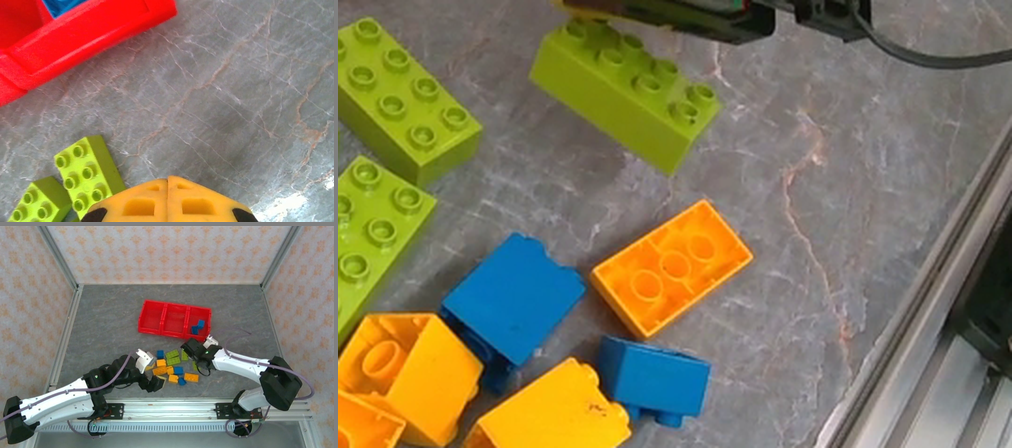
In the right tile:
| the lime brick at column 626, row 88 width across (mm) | 32 |
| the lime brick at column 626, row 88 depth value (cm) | 25.6 |
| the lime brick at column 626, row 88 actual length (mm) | 62 |
